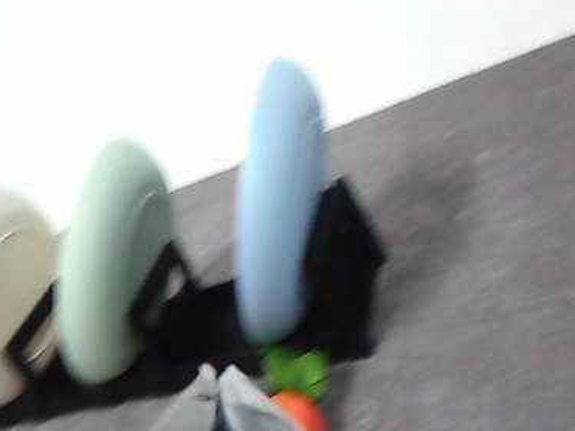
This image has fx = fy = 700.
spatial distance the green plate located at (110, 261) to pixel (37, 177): 0.542 metres
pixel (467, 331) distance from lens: 0.447 metres
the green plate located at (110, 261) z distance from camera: 0.484 metres
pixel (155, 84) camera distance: 0.863 metres
